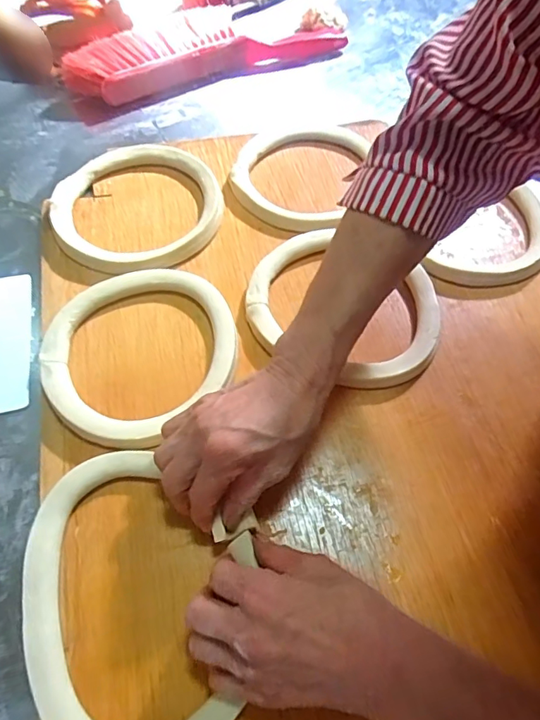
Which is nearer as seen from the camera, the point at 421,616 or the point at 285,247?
the point at 421,616

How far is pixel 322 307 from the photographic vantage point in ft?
1.115

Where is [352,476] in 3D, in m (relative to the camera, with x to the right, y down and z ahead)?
(0.066, 0.093, 0.389)

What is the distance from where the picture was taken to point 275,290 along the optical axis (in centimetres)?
48.7

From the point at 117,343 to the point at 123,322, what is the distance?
2.2 cm

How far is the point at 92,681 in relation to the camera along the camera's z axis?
0.315 meters

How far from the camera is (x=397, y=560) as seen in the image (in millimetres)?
357

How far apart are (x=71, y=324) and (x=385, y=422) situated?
0.293 meters

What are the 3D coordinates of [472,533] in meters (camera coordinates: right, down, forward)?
(0.152, 0.130, 0.367)

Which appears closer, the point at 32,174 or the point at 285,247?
the point at 285,247

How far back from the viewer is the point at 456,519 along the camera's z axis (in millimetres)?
373

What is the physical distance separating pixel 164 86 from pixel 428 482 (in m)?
0.610

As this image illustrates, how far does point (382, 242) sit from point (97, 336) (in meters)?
0.278

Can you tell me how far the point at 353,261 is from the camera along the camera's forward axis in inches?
13.11

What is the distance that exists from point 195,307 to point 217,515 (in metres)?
0.211

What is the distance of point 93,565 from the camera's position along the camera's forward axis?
35.1 centimetres

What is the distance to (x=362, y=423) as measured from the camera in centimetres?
41.5

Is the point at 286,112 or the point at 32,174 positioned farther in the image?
the point at 286,112

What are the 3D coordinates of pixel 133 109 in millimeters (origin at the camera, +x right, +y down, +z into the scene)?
(-182, -332, 649)

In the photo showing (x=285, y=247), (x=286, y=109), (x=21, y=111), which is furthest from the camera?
(x=286, y=109)

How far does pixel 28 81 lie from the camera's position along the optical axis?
695 mm

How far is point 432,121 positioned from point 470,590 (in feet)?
1.035

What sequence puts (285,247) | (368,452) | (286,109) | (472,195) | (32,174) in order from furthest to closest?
1. (286,109)
2. (32,174)
3. (285,247)
4. (368,452)
5. (472,195)
